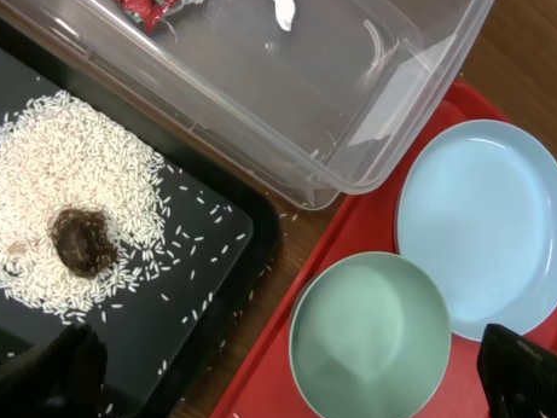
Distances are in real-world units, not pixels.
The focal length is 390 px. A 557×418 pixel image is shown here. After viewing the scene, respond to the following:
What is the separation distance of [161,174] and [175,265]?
0.065 meters

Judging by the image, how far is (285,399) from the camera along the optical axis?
0.291 meters

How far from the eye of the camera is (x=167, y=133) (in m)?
0.269

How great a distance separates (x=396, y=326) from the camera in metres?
0.310

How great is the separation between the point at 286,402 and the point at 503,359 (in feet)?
0.788

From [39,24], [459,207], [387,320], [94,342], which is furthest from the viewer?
[459,207]

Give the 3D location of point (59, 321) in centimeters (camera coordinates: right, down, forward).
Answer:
(-14.2, 7.4, 25.9)

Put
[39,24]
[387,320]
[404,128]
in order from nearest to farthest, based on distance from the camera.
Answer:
[404,128] < [39,24] < [387,320]

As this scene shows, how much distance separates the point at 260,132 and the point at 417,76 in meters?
0.123

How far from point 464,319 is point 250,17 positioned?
0.303m

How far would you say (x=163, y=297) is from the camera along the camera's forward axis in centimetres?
27.6

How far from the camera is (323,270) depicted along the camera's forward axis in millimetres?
304

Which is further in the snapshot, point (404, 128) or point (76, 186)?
point (76, 186)

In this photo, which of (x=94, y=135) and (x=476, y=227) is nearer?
(x=94, y=135)

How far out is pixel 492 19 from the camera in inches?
14.27

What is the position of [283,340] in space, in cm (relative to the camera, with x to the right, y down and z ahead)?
(0.4, 9.8, 29.3)

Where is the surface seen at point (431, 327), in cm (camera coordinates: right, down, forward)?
(11.3, 8.8, 28.4)

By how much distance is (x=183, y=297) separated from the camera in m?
0.279

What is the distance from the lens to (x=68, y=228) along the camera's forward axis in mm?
247

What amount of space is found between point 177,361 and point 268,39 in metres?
0.248

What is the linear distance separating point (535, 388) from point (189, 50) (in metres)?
0.287

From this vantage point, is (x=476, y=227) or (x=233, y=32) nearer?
(x=233, y=32)

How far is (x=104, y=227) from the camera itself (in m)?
0.268
